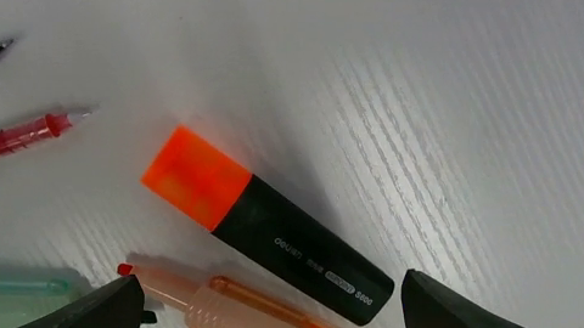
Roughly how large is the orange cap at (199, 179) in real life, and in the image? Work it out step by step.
Actual span ≈ 3.2 cm
Endpoints: (159, 152), (233, 203)
Span in pixels = √((233 - 159)² + (203 - 152)²) = 90 px
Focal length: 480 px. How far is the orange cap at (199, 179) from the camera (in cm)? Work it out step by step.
Depth = focal length × actual span / span in pixels = 480 × 3.2 / 90 = 17.1 cm
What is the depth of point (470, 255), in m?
0.200
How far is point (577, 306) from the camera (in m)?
0.208
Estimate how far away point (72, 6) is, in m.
0.170
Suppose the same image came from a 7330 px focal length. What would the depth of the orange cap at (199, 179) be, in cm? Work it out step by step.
Depth = focal length × actual span / span in pixels = 7330 × 3.2 / 90 = 260.6 cm
